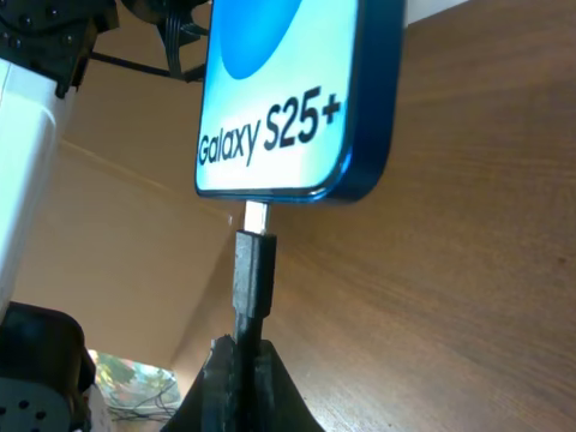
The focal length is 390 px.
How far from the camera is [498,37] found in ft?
1.58

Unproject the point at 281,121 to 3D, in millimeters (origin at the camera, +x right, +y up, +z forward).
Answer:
(-1, 17, 72)

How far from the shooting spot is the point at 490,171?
41.9 cm

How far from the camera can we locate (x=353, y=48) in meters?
0.06

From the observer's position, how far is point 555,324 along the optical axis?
316 millimetres

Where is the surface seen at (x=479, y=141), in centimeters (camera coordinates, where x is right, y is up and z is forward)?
(20.7, 8.2, 44.4)

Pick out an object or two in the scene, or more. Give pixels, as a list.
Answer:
- thin charger [255, 259]

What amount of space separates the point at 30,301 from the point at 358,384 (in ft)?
2.27

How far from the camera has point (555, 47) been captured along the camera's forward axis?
41.5 centimetres

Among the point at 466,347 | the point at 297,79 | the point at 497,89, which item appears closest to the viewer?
the point at 297,79

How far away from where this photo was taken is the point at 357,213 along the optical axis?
0.57 m

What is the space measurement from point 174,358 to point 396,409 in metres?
0.66

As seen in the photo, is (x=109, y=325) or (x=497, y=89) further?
(x=109, y=325)

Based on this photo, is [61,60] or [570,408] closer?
[61,60]

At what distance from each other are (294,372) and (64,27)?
484 mm

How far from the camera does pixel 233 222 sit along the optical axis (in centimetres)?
93.0

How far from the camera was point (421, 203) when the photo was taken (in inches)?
18.80
